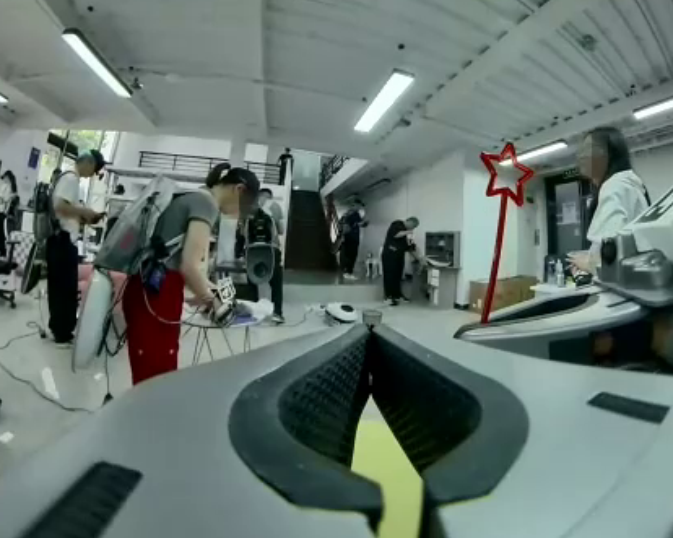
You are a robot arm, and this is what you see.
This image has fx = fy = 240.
What distance separates pixel (465,200) from the camera? -> around 4.02 m
Roughly how far is pixel (457,314) from pixel (465,200) in the actual scene? -> around 2.07 m
What's the camera depth reading for pixel (556,189)? -> around 4.20 m
